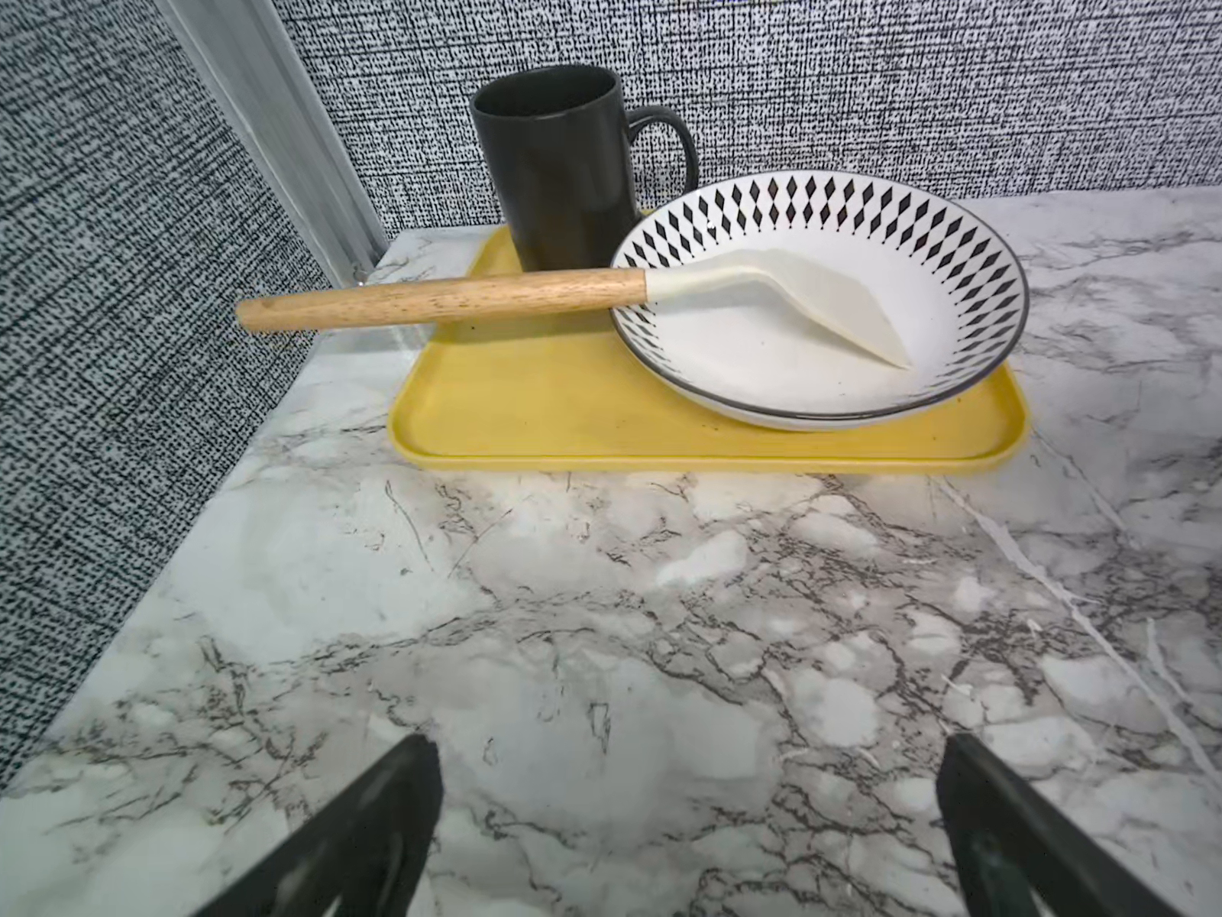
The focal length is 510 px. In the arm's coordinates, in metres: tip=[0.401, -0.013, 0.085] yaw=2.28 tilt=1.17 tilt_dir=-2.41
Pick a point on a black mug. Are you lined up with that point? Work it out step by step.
Black mug: pixel (557, 160)
Where the gripper would land, going straight down: (693, 824)
Gap right in the image: about -0.060 m
Gap up in the image: about 0.250 m
Image right, in the arm's axes = (cos(yaw), sin(yaw)) = (cos(2.28), sin(2.28)) = (-0.651, 0.759)
Image up, in the arm's axes = (-sin(yaw), cos(yaw)) = (-0.759, -0.651)
Move = gap right * image right + gap up * image up = -0.060 * (-0.651, 0.759) + 0.250 * (-0.759, -0.651) = (-0.151, -0.208) m
Target = tip + move = (0.401, -0.013) + (-0.151, -0.208) = (0.250, -0.221) m
Length of the move = sqrt((-0.151)^2 + (-0.208)^2) = 0.257 m
Lined up (within 0.02 m)? 0.257 >= 0.02, so no
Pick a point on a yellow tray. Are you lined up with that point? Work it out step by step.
Yellow tray: pixel (549, 396)
Where the gripper would land, going straight down: (693, 824)
Gap right in the image: about -0.069 m
Gap up in the image: about 0.170 m
Image right, in the arm's axes = (cos(yaw), sin(yaw)) = (cos(2.28), sin(2.28)) = (-0.651, 0.759)
Image up, in the arm's axes = (-sin(yaw), cos(yaw)) = (-0.759, -0.651)
Move = gap right * image right + gap up * image up = -0.069 * (-0.651, 0.759) + 0.170 * (-0.759, -0.651) = (-0.084, -0.163) m
Target = tip + move = (0.401, -0.013) + (-0.084, -0.163) = (0.317, -0.176) m
Length of the move = sqrt((-0.084)^2 + (-0.163)^2) = 0.183 m
Lined up (within 0.02 m)? 0.183 >= 0.02, so no
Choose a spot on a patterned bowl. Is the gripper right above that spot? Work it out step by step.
Patterned bowl: pixel (801, 198)
Where the gripper would land, going straight down: (693, 824)
Gap right in the image: about 0.075 m
Gap up in the image: about 0.302 m
Image right, in the arm's axes = (cos(yaw), sin(yaw)) = (cos(2.28), sin(2.28)) = (-0.651, 0.759)
Image up, in the arm's axes = (-sin(yaw), cos(yaw)) = (-0.759, -0.651)
Move = gap right * image right + gap up * image up = 0.075 * (-0.651, 0.759) + 0.302 * (-0.759, -0.651) = (-0.278, -0.140) m
Target = tip + move = (0.401, -0.013) + (-0.278, -0.140) = (0.123, -0.153) m
Length of the move = sqrt((-0.278)^2 + (-0.140)^2) = 0.311 m
Lined up (within 0.02 m)? 0.311 >= 0.02, so no
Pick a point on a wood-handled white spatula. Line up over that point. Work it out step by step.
Wood-handled white spatula: pixel (445, 297)
Where the gripper would land, going straight down: (693, 824)
Gap right in the image: about -0.115 m
Gap up in the image: about 0.196 m
Image right, in the arm's axes = (cos(yaw), sin(yaw)) = (cos(2.28), sin(2.28)) = (-0.651, 0.759)
Image up, in the arm's axes = (-sin(yaw), cos(yaw)) = (-0.759, -0.651)
Move = gap right * image right + gap up * image up = -0.115 * (-0.651, 0.759) + 0.196 * (-0.759, -0.651) = (-0.074, -0.215) m
Target = tip + move = (0.401, -0.013) + (-0.074, -0.215) = (0.327, -0.228) m
Length of the move = sqrt((-0.074)^2 + (-0.215)^2) = 0.227 m
Lined up already (within 0.02 m)? 0.227 >= 0.02, so no
